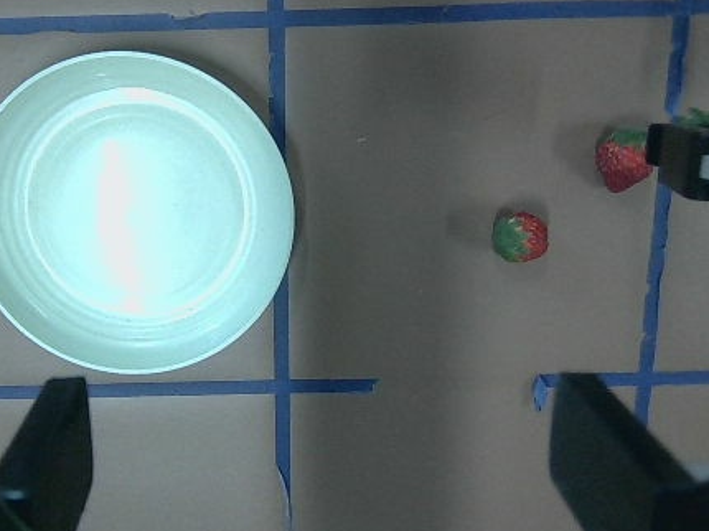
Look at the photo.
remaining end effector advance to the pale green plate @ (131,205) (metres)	0.31
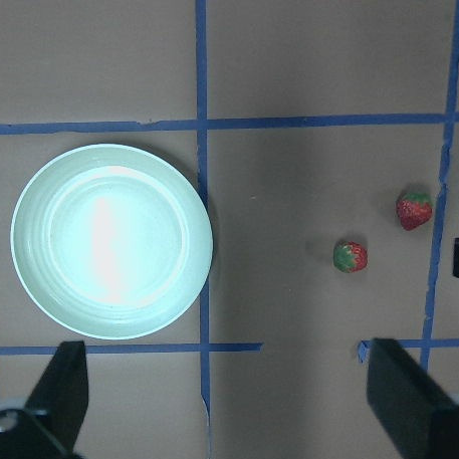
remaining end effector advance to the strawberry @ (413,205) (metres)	0.30
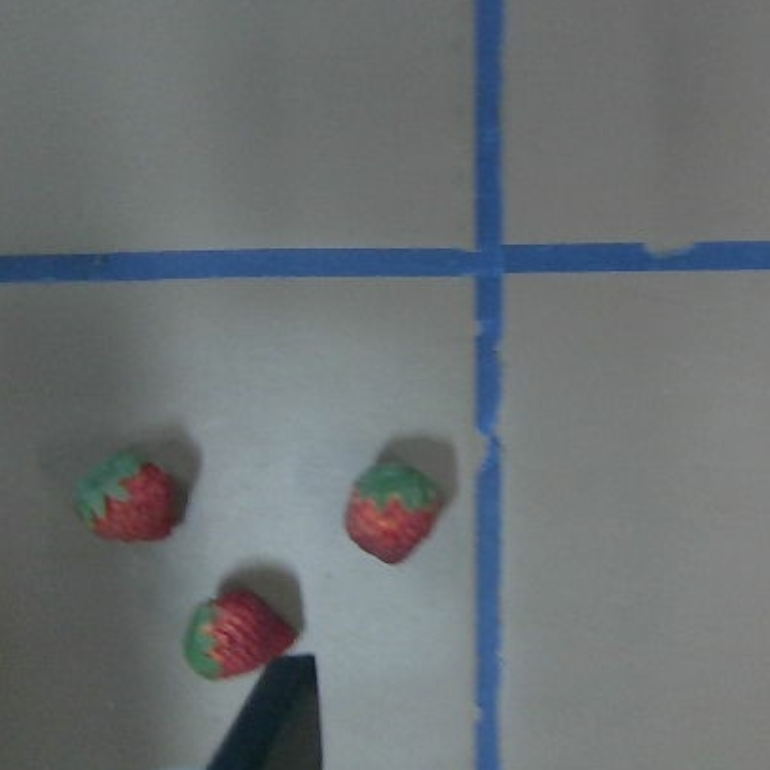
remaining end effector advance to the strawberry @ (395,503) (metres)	0.13
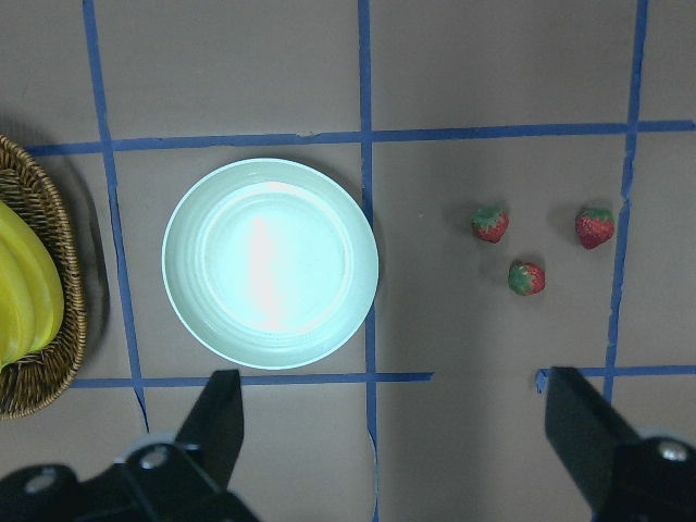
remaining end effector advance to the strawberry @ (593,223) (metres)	0.30
